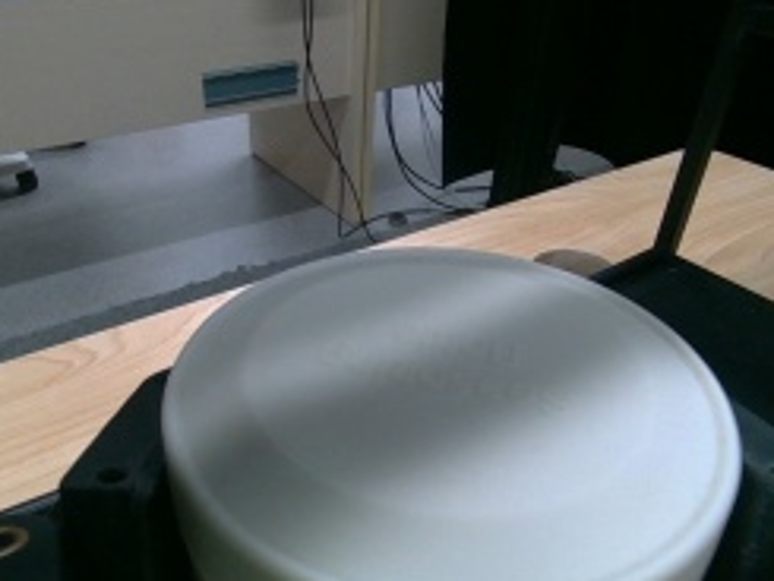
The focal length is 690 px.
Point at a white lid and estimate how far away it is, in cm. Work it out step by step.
Position in the image: (453, 443)
Edges: (178, 489), (720, 397)
Size in the image = √((720 - 178)² + (489 - 397)²) = 550 px
True size ≈ 5.8 cm
Depth = focal length × true size / size in the image = 690 × 5.8 / 550 = 7.3 cm
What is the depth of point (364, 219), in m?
1.788
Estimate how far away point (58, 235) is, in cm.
179.6
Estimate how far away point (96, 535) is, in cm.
7.2
